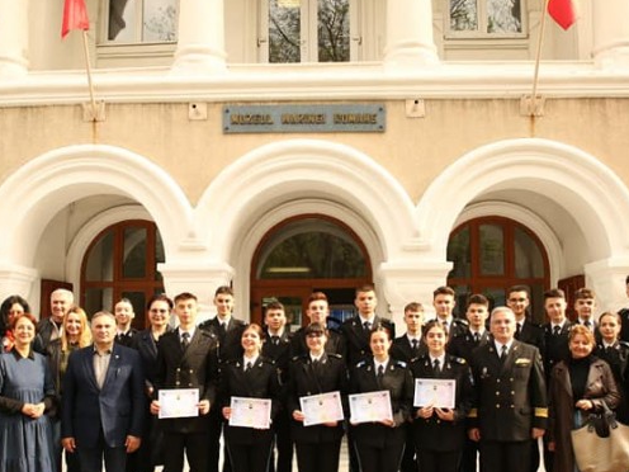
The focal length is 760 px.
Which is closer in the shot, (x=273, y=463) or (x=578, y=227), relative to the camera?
(x=273, y=463)

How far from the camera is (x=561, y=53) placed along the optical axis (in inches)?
438

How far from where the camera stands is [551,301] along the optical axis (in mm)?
6910

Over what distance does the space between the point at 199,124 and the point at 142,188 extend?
105 cm

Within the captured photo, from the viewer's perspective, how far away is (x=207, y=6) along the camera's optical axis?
32.0 feet

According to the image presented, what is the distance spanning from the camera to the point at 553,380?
616 centimetres

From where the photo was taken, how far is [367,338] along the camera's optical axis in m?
6.65

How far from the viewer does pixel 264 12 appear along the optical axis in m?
11.8

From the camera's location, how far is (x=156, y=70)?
9737mm

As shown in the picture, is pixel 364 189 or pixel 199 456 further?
pixel 364 189

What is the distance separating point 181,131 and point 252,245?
2.34 metres

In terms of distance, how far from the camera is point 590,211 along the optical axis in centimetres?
913

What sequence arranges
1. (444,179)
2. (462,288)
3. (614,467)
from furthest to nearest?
(462,288) → (444,179) → (614,467)

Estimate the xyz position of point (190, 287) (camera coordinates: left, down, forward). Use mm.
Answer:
(1454, 607, 8862)

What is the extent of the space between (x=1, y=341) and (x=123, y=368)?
1080mm

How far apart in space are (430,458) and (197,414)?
192 cm

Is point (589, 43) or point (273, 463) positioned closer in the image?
point (273, 463)

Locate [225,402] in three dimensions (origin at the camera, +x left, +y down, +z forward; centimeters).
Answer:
(75, 140, 627)

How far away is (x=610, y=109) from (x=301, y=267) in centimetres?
474

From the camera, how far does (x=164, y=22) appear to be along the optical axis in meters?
11.9

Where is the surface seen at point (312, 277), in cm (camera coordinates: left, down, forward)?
(3, 62, 1131)

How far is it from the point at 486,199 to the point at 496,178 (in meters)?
1.85

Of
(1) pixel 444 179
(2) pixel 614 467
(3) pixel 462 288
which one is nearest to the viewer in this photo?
(2) pixel 614 467
